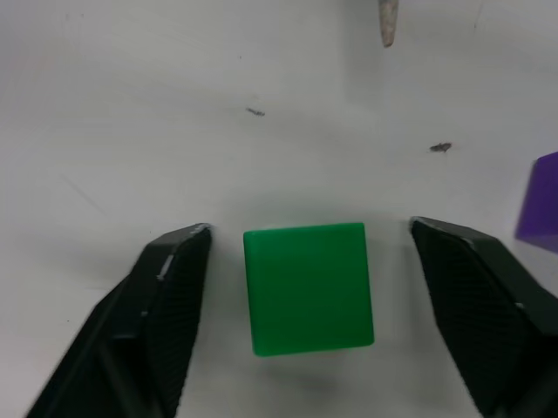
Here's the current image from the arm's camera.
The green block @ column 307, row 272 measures 29 mm across.
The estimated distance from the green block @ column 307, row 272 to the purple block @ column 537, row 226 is 73 mm.
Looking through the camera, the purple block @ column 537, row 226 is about 100 mm away.
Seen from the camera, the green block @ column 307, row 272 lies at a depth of 83 mm.
